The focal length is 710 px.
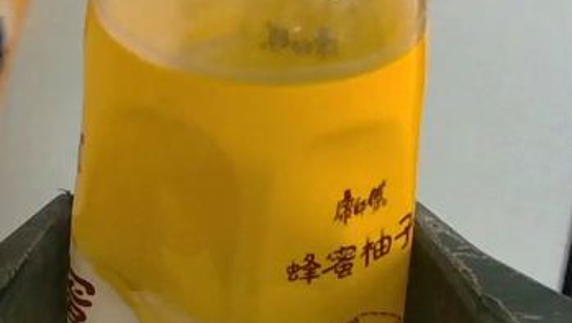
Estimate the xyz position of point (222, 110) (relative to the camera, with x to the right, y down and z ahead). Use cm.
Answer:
(-0.8, -0.7, 8.9)

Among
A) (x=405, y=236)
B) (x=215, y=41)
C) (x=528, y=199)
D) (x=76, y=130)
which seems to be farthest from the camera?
(x=76, y=130)

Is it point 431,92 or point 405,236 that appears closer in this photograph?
point 405,236

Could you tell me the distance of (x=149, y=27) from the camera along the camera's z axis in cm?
8.9

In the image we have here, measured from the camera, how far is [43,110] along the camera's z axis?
36.2 cm

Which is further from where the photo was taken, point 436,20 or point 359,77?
point 436,20

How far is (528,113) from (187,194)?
276mm

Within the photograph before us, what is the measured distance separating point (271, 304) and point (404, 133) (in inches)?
1.28

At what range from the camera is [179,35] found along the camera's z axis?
8.7 cm

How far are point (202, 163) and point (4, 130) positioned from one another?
0.989 feet

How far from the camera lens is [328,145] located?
9.4 centimetres

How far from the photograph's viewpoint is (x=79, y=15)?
1.205 ft

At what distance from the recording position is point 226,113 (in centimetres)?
9.0

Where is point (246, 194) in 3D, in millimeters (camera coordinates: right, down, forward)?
(-5, 4, 96)

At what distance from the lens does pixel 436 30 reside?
349 mm

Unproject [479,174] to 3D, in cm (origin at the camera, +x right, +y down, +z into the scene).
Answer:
(9.1, 0.6, 33.9)

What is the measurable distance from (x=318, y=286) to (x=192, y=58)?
0.041 metres

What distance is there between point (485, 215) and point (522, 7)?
104 millimetres

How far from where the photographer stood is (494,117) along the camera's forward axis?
341 millimetres

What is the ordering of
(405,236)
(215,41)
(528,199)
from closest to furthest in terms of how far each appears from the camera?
(215,41) < (405,236) < (528,199)

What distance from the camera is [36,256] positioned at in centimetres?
10.6

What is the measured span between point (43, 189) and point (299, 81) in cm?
29.8

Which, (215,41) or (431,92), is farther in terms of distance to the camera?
(431,92)
